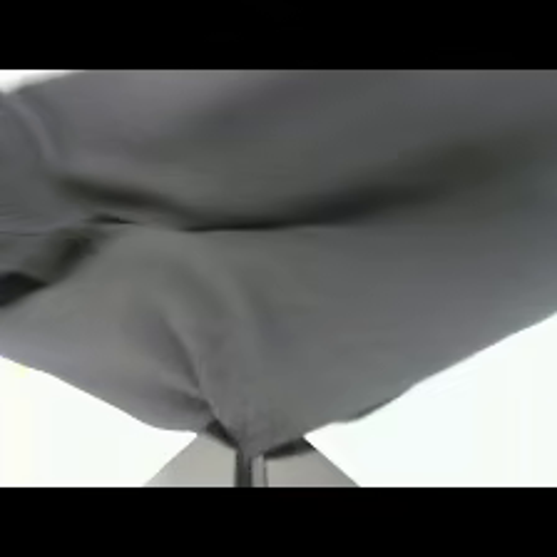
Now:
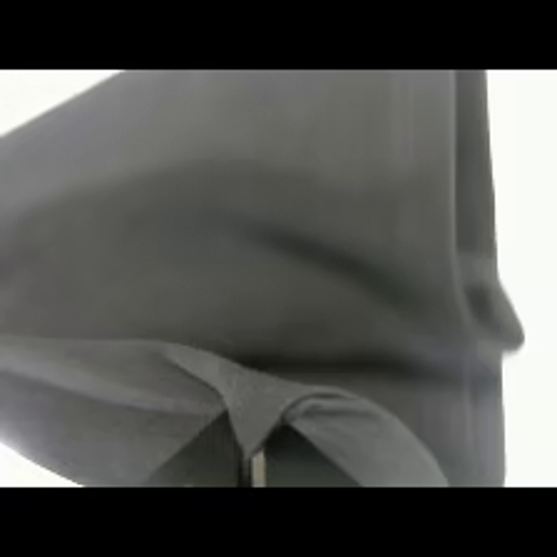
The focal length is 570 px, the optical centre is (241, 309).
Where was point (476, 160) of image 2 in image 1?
out of view
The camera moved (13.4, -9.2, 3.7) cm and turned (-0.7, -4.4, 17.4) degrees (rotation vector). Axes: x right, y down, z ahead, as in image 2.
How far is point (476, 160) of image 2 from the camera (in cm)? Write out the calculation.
In image 1: out of view, so can't triangulate
Depth by eye ≈ 20.1 cm
